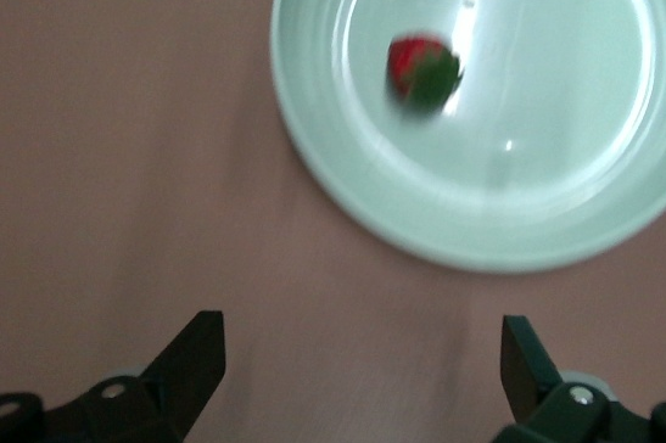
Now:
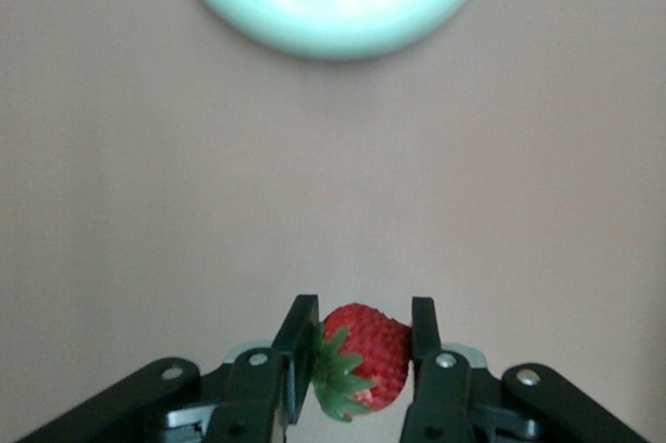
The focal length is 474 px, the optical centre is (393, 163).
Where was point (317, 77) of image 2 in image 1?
[422, 281]
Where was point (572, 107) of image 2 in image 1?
out of view
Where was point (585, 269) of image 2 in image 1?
out of view
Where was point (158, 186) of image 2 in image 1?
hidden
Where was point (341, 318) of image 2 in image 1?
moved
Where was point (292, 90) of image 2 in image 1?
[387, 293]
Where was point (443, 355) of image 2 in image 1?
on the gripper
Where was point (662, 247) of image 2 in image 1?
out of view
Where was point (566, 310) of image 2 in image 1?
out of view
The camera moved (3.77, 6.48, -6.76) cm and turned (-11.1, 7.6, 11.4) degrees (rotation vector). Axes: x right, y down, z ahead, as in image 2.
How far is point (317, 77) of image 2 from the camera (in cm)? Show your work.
Same point in image 1: (422, 281)
Lens distortion: small
With the camera's turn undone = (422, 281) rotated by (11.1, -7.6, -11.4) degrees = (372, 186)
Disparity in y = 186 - 77 = 109 px
Pixels from centre = 186 - 163 = 23 px
Depth = (focal length * move down - pixels from centre * move ahead) / disparity = (474 * 6.48 - 23 * (-6.76)) / 109 = (3071.52 - (-155.48)) / 109 = 3227 / 109 = 29.6 cm
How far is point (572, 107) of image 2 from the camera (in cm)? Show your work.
Same point in image 1: out of view, so can't triangulate
Estimated depth ≈ 31.7 cm
